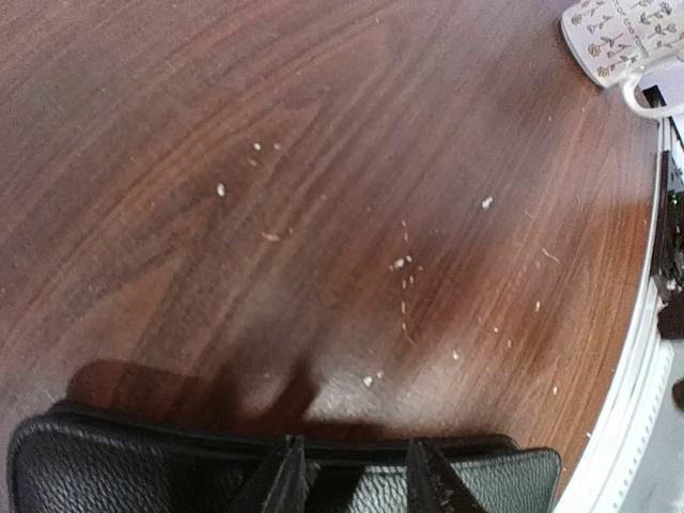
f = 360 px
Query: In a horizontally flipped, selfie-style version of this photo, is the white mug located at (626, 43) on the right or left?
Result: Left.
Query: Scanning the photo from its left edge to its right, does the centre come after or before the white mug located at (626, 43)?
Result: Before.
